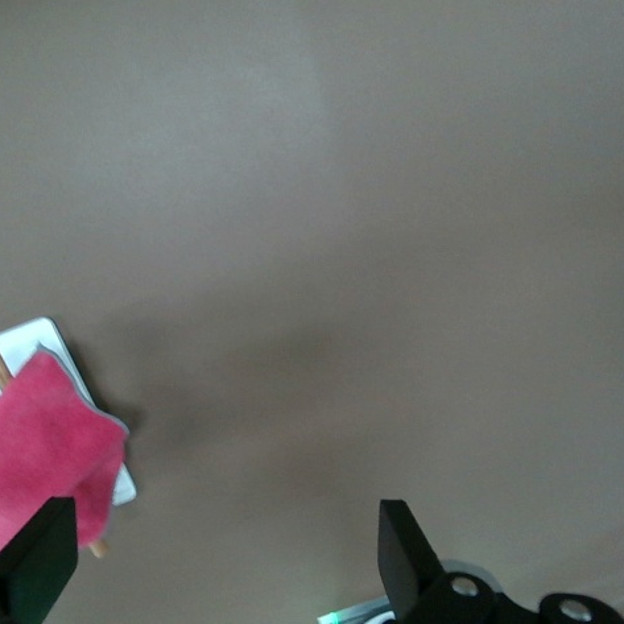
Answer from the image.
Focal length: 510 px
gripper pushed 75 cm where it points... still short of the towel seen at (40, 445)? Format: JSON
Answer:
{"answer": false}
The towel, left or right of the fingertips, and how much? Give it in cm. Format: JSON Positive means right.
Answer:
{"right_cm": -20.2}
